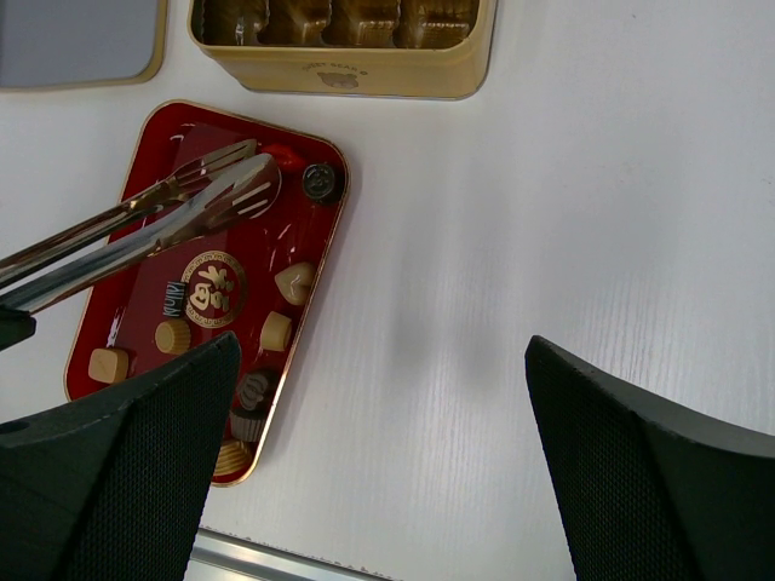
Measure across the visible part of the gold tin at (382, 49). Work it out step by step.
Actual span ~ 17.6 cm
Edge pixels: (200, 49), (489, 49)
Apparent span = 489 - 200 = 289 px
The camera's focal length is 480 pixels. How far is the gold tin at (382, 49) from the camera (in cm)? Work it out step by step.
Depth = focal length * actual span / apparent span = 480 * 17.6 / 289 = 29.2 cm
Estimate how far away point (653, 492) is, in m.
0.078
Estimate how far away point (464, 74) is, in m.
0.276
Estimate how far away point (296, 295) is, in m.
0.316
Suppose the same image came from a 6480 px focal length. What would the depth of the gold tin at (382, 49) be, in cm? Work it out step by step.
Depth = focal length * actual span / apparent span = 6480 * 17.6 / 289 = 394.6 cm
